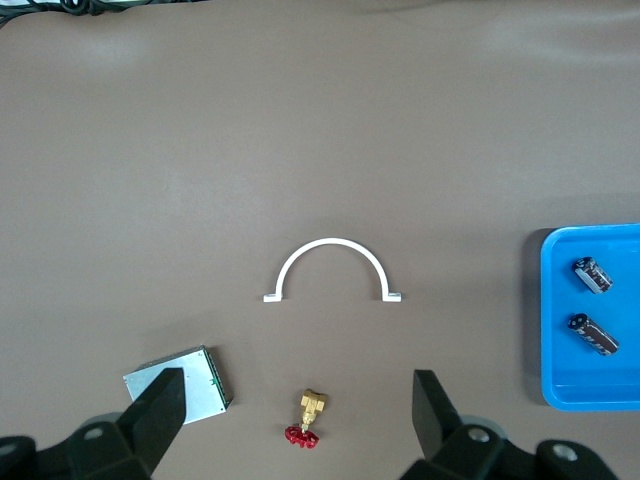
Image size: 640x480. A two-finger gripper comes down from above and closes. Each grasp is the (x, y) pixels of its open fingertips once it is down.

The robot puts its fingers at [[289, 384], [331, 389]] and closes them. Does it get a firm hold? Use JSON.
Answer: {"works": false, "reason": "slips"}

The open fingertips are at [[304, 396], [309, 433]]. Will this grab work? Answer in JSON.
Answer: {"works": false, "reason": "too_narrow"}

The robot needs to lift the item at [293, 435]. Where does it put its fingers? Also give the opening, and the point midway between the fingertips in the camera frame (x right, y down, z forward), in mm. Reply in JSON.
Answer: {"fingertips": [[295, 412], [320, 419]], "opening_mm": 39, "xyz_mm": [-23, 262, 590]}

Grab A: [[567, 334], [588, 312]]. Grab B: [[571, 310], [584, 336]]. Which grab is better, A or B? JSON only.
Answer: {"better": "A", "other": "finger_hits_object"}

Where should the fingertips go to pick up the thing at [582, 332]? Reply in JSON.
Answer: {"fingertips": [[574, 343], [598, 320]]}

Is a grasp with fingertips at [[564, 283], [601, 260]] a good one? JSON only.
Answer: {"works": true}

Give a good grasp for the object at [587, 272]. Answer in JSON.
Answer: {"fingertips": [[555, 279], [614, 265]]}

